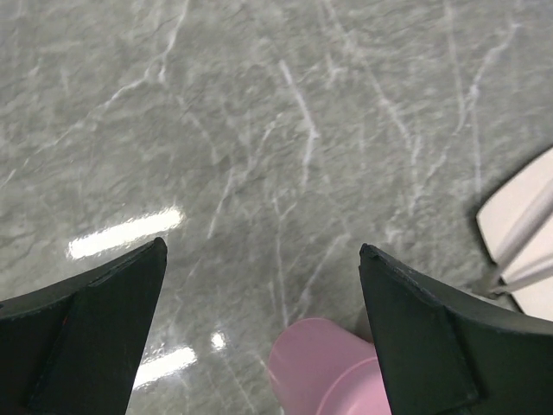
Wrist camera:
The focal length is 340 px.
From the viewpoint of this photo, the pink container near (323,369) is two hundred sixty-eight millimetres away.
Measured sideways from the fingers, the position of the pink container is forty-four millimetres right.
